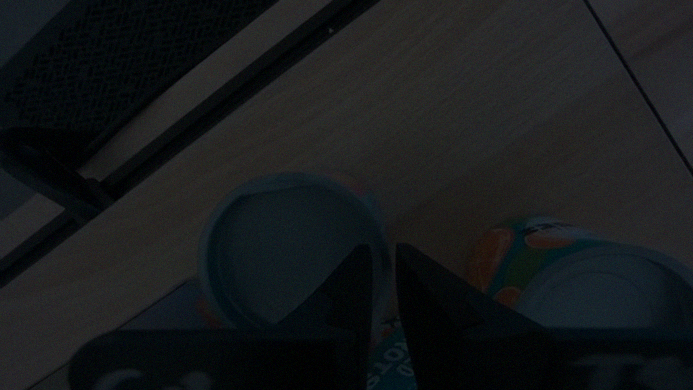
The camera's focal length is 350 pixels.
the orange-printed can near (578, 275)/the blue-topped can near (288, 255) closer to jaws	the blue-topped can
